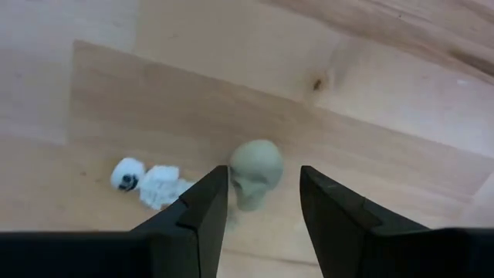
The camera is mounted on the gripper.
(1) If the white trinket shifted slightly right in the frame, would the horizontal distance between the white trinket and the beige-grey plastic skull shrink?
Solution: Yes
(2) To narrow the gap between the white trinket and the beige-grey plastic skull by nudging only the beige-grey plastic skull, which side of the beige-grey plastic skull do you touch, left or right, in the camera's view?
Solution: Right
